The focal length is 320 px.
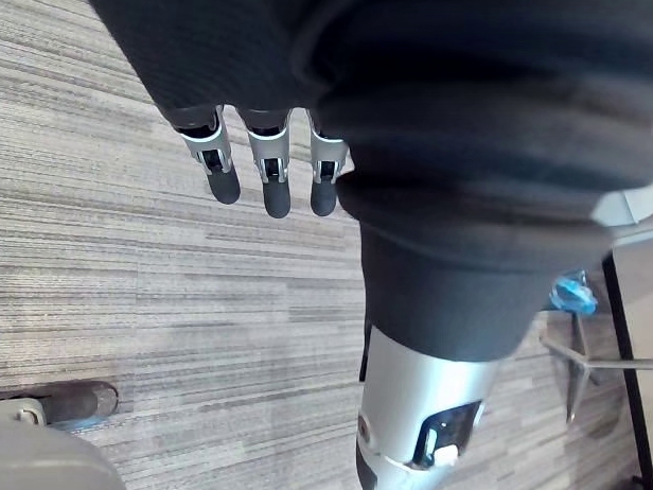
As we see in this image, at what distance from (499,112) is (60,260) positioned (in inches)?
24.07

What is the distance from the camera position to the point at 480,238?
0.195 ft

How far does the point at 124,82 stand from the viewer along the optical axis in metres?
0.56

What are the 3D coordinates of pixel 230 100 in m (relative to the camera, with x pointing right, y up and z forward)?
(-0.025, 0.037, 0.085)

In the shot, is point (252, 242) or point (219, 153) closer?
point (219, 153)

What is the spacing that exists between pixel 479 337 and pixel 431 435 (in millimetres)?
33

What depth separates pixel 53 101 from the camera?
1.678 ft

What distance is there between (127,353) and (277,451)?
1.026ft

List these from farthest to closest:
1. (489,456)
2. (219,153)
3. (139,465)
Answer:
(489,456) > (139,465) > (219,153)

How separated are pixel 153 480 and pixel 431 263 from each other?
629 millimetres

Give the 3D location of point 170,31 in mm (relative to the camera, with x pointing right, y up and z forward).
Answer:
(-30, 41, 64)

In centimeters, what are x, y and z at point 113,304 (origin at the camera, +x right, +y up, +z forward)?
(-33.2, -9.4, 51.0)

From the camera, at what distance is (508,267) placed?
6.3 centimetres

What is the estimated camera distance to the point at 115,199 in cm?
53.1

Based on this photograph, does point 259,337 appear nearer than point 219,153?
No

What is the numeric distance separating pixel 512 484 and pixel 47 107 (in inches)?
54.54

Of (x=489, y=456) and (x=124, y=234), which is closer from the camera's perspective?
(x=124, y=234)

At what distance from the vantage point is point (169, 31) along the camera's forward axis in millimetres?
64

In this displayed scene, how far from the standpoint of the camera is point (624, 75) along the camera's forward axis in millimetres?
46

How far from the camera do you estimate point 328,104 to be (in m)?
0.07

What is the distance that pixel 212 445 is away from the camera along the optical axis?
538mm

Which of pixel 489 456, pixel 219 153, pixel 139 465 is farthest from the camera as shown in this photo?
pixel 489 456

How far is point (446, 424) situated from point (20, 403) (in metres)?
0.59
